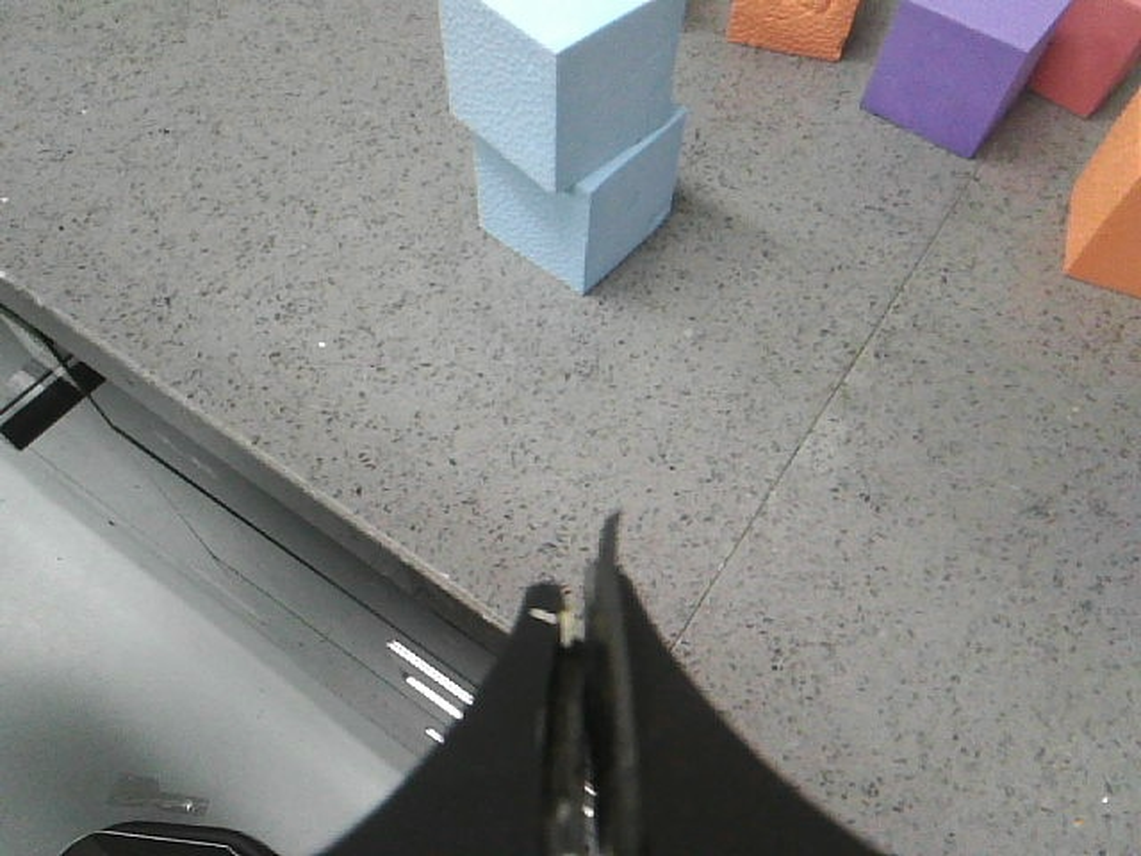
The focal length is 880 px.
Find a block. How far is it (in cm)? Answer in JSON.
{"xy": [560, 84], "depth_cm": 27.8}
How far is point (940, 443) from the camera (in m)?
0.336
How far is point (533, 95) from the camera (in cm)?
28.9
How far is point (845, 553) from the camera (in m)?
0.310
